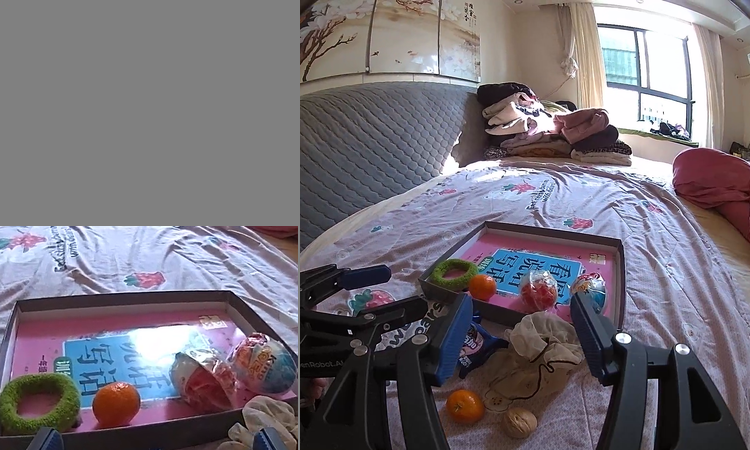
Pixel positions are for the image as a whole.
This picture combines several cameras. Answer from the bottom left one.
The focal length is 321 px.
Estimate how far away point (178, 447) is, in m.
0.256
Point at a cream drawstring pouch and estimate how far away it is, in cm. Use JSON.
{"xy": [275, 417], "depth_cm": 23.7}
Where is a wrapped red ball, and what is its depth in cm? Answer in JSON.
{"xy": [205, 381], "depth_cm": 26.4}
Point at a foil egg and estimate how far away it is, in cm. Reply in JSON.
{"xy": [264, 363], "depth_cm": 28.6}
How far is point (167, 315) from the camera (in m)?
0.431
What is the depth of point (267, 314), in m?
0.478
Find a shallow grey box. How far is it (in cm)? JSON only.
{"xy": [114, 444], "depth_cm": 23.4}
